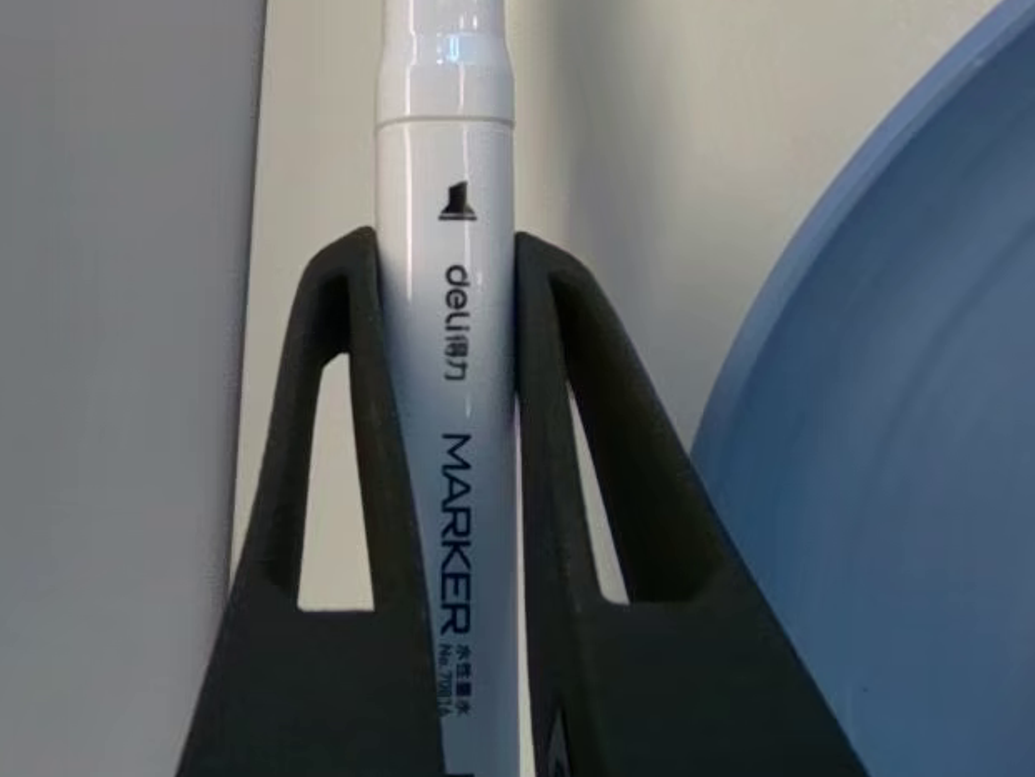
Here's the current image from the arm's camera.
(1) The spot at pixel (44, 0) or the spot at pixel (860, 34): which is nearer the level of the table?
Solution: The spot at pixel (860, 34).
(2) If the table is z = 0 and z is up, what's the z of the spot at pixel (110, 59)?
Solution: Approximately 2.2 cm.
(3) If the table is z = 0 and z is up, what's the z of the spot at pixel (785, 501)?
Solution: Approximately 1.7 cm.
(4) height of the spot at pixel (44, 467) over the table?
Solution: Approximately 3.9 cm.
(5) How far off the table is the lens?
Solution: Approximately 13.8 cm.
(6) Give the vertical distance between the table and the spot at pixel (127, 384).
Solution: Approximately 2.1 cm.
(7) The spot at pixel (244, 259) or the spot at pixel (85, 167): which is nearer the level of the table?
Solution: The spot at pixel (244, 259).
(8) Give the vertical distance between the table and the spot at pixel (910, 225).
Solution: Approximately 1.6 cm.
